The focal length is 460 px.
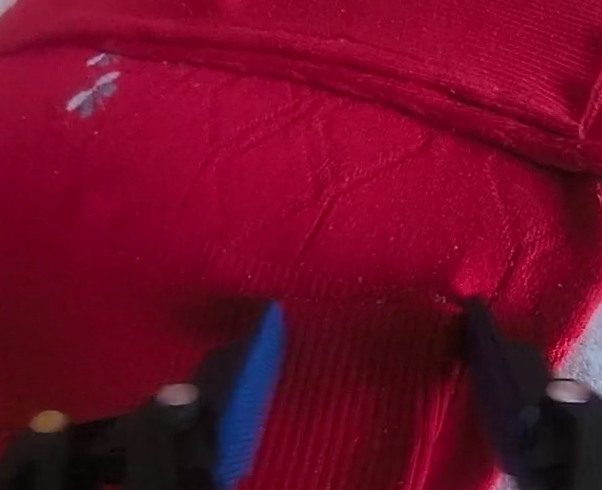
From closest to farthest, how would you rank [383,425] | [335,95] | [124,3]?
[383,425] < [335,95] < [124,3]

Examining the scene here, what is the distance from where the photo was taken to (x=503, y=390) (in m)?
0.082

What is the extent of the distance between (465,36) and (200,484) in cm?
16.4

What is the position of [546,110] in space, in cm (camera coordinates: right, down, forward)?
(8.0, -4.3, 12.7)

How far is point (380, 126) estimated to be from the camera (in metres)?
0.150

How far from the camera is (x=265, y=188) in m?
0.151

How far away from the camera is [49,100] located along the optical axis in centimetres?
21.2

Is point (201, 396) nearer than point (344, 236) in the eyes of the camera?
Yes

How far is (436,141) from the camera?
0.143 metres

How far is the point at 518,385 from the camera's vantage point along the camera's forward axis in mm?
77

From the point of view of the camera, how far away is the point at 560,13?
0.139 m

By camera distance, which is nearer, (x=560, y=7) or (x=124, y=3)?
(x=560, y=7)

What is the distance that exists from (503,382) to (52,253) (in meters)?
0.166

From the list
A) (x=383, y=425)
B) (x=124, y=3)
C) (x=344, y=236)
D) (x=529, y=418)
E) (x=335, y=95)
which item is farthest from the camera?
(x=124, y=3)

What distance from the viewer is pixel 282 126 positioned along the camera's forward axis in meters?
0.160

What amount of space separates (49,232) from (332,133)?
12.5 cm

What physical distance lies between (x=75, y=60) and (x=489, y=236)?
0.770 feet

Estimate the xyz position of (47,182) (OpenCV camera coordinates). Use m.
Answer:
(-0.118, -0.024, 0.184)

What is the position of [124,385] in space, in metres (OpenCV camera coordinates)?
(-0.058, 0.046, 0.135)

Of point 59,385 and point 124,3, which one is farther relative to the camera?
point 124,3

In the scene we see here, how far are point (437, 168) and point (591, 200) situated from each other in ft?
0.166

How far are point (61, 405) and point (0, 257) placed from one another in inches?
3.18

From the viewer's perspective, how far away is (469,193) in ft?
0.433
